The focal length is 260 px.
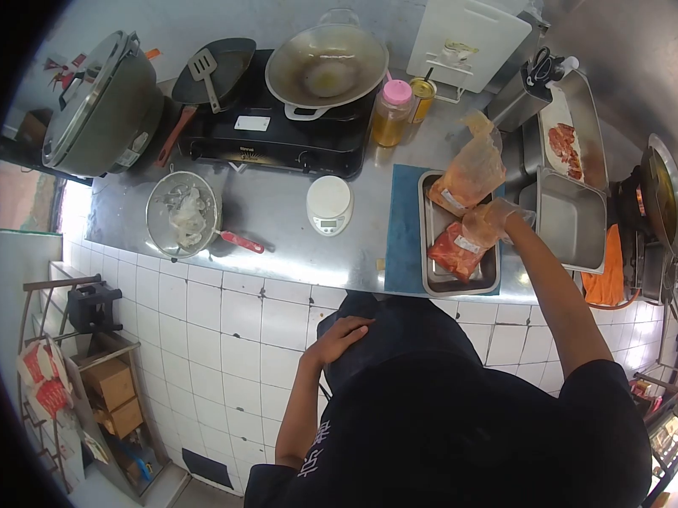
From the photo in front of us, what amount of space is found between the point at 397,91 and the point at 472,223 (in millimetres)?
344

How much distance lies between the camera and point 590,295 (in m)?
0.591

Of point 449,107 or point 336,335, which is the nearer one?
point 336,335

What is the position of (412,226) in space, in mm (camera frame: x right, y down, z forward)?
(190, -71, 656)

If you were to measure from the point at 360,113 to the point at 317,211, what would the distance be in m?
0.265

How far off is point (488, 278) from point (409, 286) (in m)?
0.213

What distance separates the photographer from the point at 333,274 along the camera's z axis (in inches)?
26.52

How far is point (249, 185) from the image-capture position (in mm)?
711

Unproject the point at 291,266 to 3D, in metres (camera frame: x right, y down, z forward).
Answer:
(-0.128, 0.033, 0.684)

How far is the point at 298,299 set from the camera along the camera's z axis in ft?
5.070

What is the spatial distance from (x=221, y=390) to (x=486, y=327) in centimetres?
191.2

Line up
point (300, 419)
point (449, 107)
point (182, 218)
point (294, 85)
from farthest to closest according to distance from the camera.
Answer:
1. point (449, 107)
2. point (182, 218)
3. point (294, 85)
4. point (300, 419)

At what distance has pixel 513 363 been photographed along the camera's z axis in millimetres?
1372

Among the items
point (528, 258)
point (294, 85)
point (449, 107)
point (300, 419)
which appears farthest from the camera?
point (449, 107)

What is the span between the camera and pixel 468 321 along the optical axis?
4.677 feet

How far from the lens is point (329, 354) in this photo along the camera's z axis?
0.496m

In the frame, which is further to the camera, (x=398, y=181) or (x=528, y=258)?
(x=398, y=181)

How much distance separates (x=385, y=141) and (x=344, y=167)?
0.155 metres

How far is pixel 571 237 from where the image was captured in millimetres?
597

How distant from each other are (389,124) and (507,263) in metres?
0.522

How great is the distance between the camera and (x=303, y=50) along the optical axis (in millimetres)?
491

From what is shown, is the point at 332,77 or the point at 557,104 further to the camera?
the point at 557,104

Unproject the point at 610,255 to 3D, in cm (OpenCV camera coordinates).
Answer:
(102.5, 0.9, 58.0)
